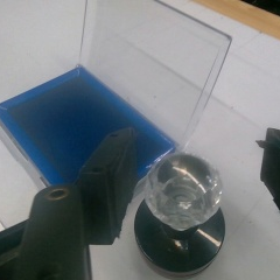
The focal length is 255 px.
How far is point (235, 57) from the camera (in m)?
0.290
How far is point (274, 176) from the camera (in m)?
0.093
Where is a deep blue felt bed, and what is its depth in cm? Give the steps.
Location: (77, 124)
Edge pixels: (36, 166), (122, 99)
Apparent size = √((122 - 36)² + (166 - 99)²) = 109 px
True size ≈ 8.3 cm
Distance = focal length × true size / apparent size = 255 × 8.3 / 109 = 19.4 cm
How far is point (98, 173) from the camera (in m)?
0.072
